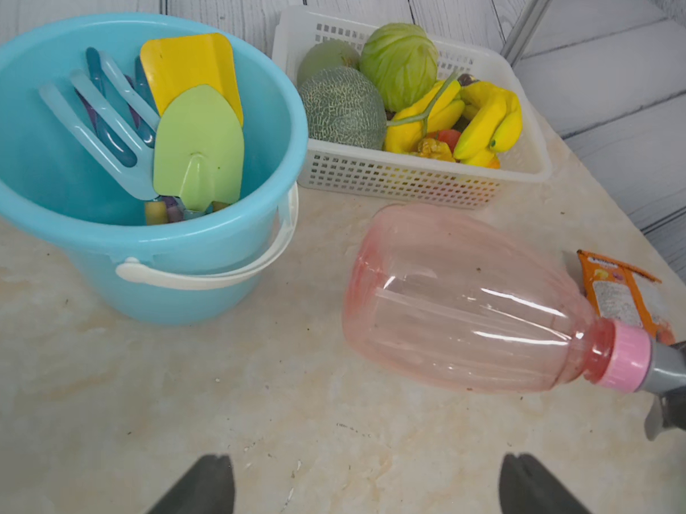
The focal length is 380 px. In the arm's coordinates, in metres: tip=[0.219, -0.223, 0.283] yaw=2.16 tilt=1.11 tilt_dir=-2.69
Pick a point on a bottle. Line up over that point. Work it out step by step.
Bottle: at (465, 311)
Where the gripper would land: (267, 512)
Gap right in the image ≈ 0.059 m
Gap up in the image ≈ 0.060 m
Image right, in the arm's axes = (cos(yaw), sin(yaw)) = (cos(2.16), sin(2.16)) = (-0.556, 0.831)
Image up, in the arm's axes = (-sin(yaw), cos(yaw)) = (-0.831, -0.556)
Move = gap right * image right + gap up * image up = 0.059 * (-0.556, 0.831) + 0.060 * (-0.831, -0.556) = (-0.083, 0.016) m
Target = tip + move = (0.219, -0.223) + (-0.083, 0.016) = (0.136, -0.207) m
Distance to move = sqrt((-0.083)^2 + 0.016^2) = 0.085 m
Lined up before moving (within 0.02 m)? 0.085 >= 0.02, so no
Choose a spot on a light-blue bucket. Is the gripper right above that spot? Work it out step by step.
Light-blue bucket: at (173, 274)
Where the gripper would land: (267, 512)
Gap right in the image ≈ -0.081 m
Gap up in the image ≈ 0.107 m
Image right, in the arm's axes = (cos(yaw), sin(yaw)) = (cos(2.16), sin(2.16)) = (-0.556, 0.831)
Image up, in the arm's axes = (-sin(yaw), cos(yaw)) = (-0.831, -0.556)
Move = gap right * image right + gap up * image up = -0.081 * (-0.556, 0.831) + 0.107 * (-0.831, -0.556) = (-0.044, -0.127) m
Target = tip + move = (0.219, -0.223) + (-0.044, -0.127) = (0.175, -0.350) m
Distance to move = sqrt((-0.044)^2 + (-0.127)^2) = 0.134 m
Lined up (within 0.02 m)? 0.134 >= 0.02, so no
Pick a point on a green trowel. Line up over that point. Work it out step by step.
Green trowel: at (200, 136)
Where the gripper would land: (267, 512)
Gap right in the image ≈ -0.095 m
Gap up in the image ≈ 0.236 m
Image right, in the arm's axes = (cos(yaw), sin(yaw)) = (cos(2.16), sin(2.16)) = (-0.556, 0.831)
Image up, in the arm's axes = (-sin(yaw), cos(yaw)) = (-0.831, -0.556)
Move = gap right * image right + gap up * image up = -0.095 * (-0.556, 0.831) + 0.236 * (-0.831, -0.556) = (-0.143, -0.210) m
Target = tip + move = (0.219, -0.223) + (-0.143, -0.210) = (0.076, -0.433) m
Distance to move = sqrt((-0.143)^2 + (-0.210)^2) = 0.254 m
Lined up before moving (within 0.02 m)? 0.254 >= 0.02, so no
